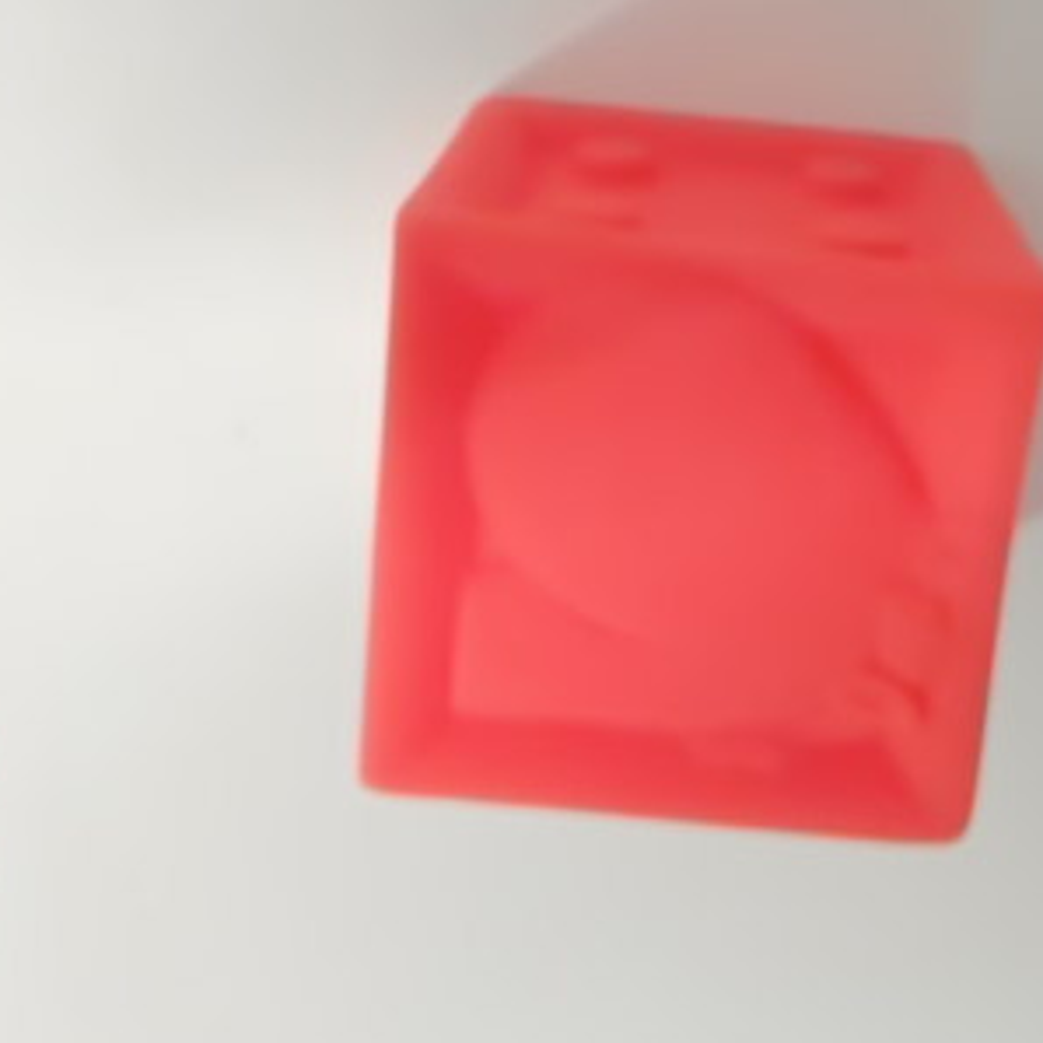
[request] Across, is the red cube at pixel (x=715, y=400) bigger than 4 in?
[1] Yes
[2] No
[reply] 2
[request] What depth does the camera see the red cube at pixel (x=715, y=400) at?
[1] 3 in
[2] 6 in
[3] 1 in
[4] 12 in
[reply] 2
